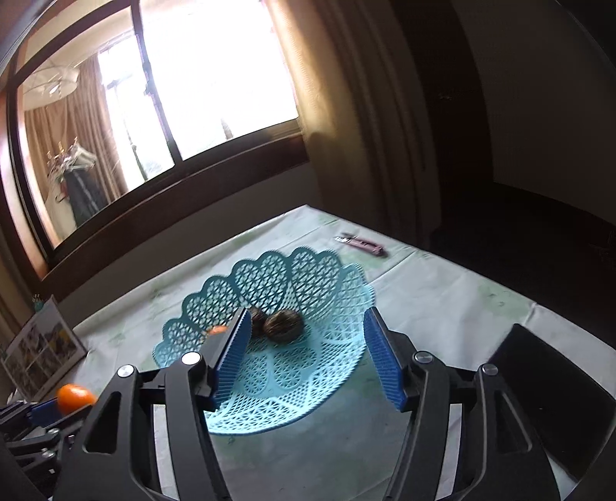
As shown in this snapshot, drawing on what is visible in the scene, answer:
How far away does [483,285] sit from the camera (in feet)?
0.633

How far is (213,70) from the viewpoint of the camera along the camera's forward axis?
24.33 inches

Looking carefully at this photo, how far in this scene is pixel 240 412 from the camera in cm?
15.1

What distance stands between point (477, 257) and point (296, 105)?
1158 millimetres

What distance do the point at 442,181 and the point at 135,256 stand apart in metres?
1.576

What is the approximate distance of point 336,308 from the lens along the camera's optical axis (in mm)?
220

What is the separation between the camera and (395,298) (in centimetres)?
22.7

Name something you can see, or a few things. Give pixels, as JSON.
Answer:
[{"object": "small orange", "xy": [218, 330]}, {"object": "photo board", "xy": [42, 353]}]

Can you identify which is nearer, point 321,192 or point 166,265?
point 166,265

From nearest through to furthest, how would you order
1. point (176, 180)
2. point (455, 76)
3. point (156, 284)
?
point (156, 284) < point (176, 180) < point (455, 76)

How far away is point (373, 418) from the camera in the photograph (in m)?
0.132

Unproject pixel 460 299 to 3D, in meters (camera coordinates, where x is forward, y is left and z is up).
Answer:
(0.193, -0.151, -0.043)

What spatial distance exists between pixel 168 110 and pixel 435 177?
131.5 centimetres

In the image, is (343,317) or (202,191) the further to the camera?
(202,191)

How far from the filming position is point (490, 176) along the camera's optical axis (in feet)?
5.376

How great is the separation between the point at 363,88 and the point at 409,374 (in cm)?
77.4

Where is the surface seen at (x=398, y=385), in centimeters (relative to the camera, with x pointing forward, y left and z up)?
(6.5, -3.1, -4.3)

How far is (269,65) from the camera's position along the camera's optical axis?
2.316 ft
